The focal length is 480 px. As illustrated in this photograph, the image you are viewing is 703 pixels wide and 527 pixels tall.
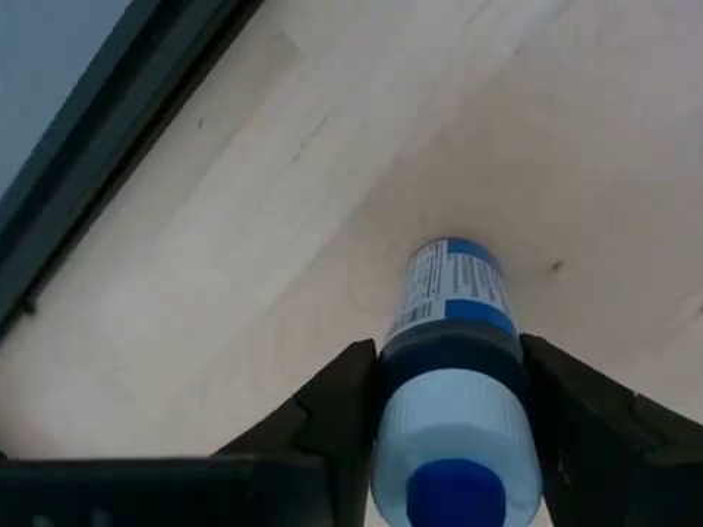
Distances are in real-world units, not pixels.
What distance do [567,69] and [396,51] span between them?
0.166 ft

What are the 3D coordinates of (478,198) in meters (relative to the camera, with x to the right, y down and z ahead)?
(0.041, -0.021, 0.149)

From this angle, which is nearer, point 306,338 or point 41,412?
point 306,338

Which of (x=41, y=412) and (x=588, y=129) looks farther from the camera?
(x=41, y=412)

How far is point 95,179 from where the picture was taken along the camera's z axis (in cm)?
16.6

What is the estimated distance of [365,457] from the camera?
78 millimetres

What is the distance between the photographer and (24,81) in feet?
0.54

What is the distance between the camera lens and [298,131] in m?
0.15

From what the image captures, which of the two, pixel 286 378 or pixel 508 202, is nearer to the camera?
pixel 508 202

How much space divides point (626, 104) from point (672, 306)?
0.07 m

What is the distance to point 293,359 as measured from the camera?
0.18m

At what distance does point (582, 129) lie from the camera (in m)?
0.14

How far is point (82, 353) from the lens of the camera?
7.85 inches

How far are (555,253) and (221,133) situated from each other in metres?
0.12

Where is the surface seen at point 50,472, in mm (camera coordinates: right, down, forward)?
(-22, 15, 37)

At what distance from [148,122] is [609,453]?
15.8cm

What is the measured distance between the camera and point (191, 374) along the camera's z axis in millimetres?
192

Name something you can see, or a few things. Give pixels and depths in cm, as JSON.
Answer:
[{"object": "blue-labelled food coloring bottle", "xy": [448, 372], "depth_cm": 7.8}]
